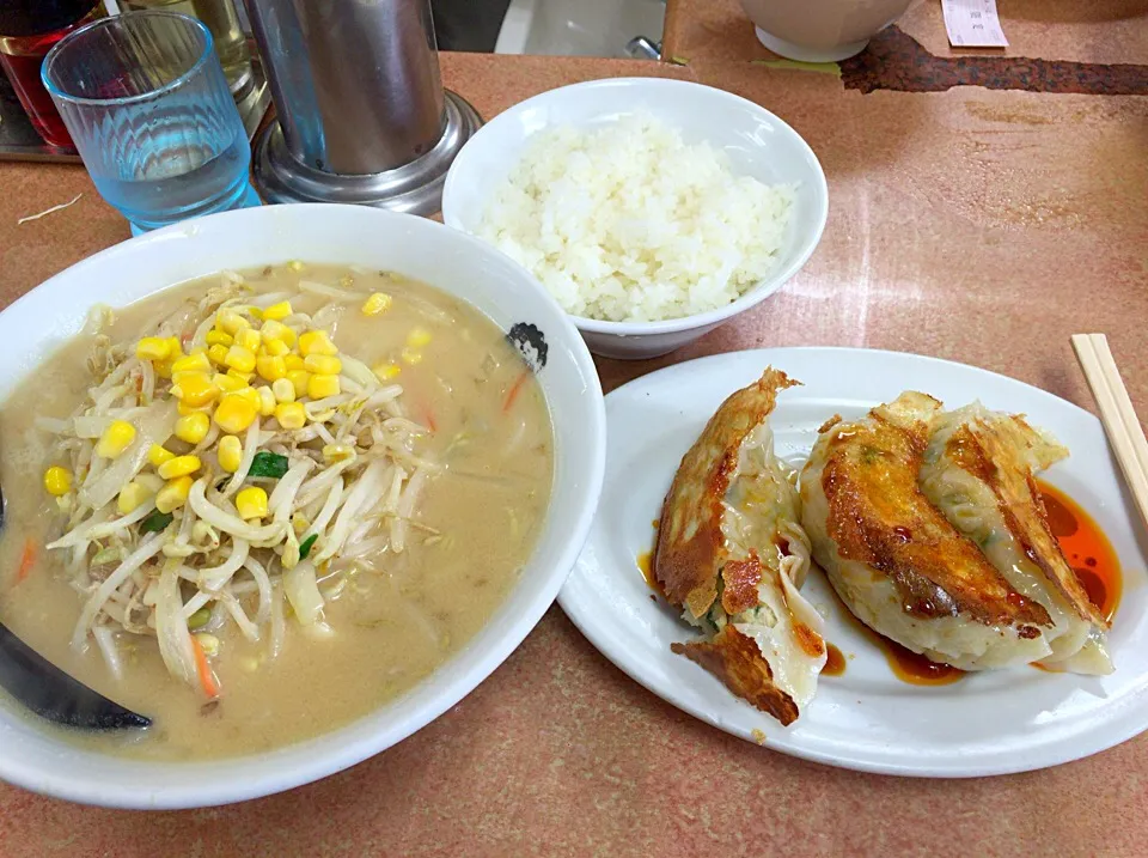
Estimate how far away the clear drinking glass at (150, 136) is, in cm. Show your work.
Edge pixels: (113, 16), (187, 218)
Physical size ≈ 9.9 cm
Size in pixels = √((187 − 113)² + (218 − 16)²) = 215 px
Focal length ≈ 910 px
Distance from the camera = focal length × physical size / size in pixels = 910 × 9.9 / 215 = 41.9 cm
